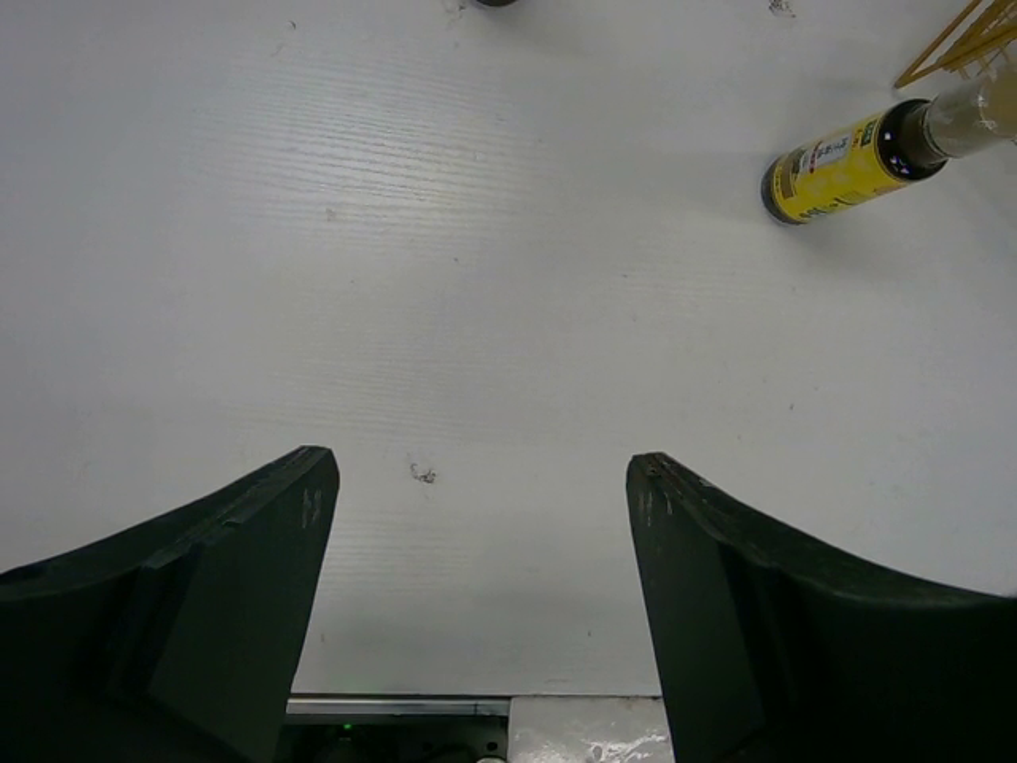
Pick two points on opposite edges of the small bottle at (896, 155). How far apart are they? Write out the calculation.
Real span ≈ 3.5 cm
Endpoints: (881, 114), (908, 185)
Span in pixels = √((908 - 881)² + (185 - 114)²) = 76 px
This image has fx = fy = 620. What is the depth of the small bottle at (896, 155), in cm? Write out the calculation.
Depth = focal length · real span / span in pixels = 620 · 3.5 / 76 = 28.6 cm
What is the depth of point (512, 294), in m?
0.369
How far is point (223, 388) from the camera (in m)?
0.355
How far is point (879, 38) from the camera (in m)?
0.381
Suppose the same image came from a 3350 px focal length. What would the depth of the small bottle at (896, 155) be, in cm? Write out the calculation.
Depth = focal length · real span / span in pixels = 3350 · 3.5 / 76 = 154.3 cm
